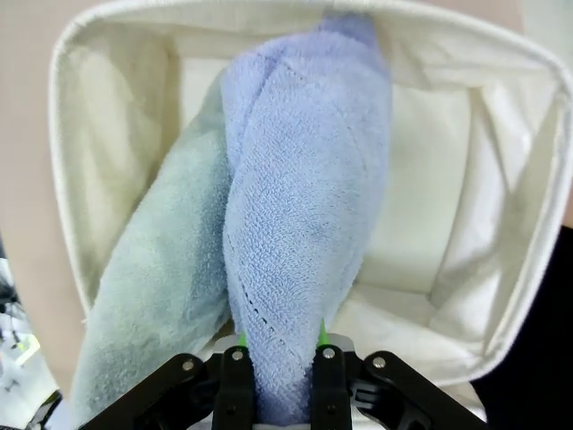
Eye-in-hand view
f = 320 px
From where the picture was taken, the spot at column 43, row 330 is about 370 mm away.
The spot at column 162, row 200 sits 167 mm from the camera.
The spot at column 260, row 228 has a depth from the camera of 120 mm.
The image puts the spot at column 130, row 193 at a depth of 195 mm.
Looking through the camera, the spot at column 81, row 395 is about 110 mm away.
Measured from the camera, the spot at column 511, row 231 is 202 mm away.
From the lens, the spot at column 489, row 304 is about 209 mm away.
